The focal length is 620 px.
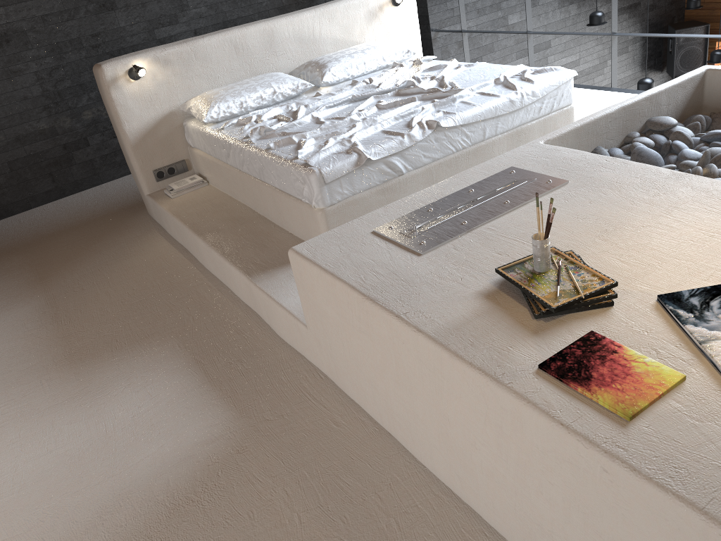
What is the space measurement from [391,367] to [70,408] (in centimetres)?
157

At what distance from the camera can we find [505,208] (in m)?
2.27

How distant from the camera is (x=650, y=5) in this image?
8.72m

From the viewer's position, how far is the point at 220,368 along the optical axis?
2754mm

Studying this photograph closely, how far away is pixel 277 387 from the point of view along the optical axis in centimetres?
256

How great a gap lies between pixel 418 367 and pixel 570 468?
0.55 metres

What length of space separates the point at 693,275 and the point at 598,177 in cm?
75

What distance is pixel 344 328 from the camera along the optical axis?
2164mm

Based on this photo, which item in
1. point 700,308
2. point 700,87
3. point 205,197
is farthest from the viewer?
point 205,197

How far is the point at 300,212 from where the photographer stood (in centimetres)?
317

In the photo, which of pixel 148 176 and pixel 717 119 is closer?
pixel 717 119

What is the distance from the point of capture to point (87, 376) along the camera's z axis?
2901 mm

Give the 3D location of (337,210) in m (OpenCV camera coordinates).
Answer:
(-0.11, -0.29, 3.03)

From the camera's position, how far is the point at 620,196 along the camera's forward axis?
2.19 meters

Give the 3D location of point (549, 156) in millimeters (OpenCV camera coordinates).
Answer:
(796, -474, 2631)

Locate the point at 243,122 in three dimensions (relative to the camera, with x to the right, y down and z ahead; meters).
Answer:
(-0.74, -0.93, 3.95)

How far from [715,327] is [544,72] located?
2567mm

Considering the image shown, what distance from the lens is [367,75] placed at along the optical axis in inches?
180

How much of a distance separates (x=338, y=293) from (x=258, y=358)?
0.85 meters

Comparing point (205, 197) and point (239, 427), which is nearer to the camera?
point (239, 427)

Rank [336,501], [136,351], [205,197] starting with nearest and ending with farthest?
1. [336,501]
2. [136,351]
3. [205,197]

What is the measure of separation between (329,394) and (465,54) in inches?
206

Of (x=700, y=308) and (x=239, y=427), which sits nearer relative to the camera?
(x=700, y=308)
